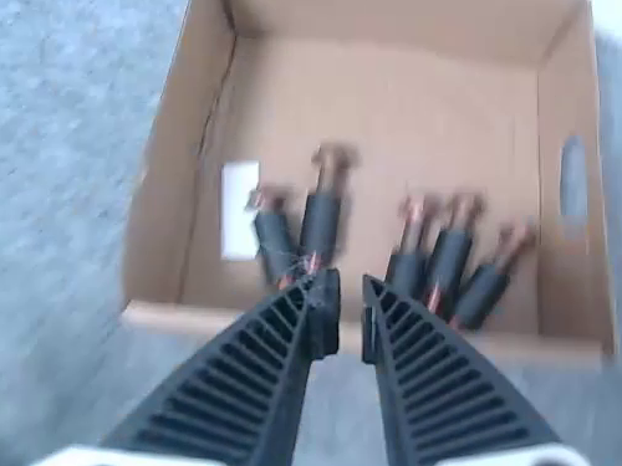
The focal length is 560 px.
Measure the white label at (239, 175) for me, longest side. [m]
It comes to about 0.053 meters.
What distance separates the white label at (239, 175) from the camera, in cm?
It's roughly 30.0 centimeters from the lens.
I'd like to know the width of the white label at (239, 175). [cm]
Around 1.6 centimeters across.
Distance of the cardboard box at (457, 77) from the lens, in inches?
Close to 13.2 inches.
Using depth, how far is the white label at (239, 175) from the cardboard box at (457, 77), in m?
Approximately 0.139 meters.
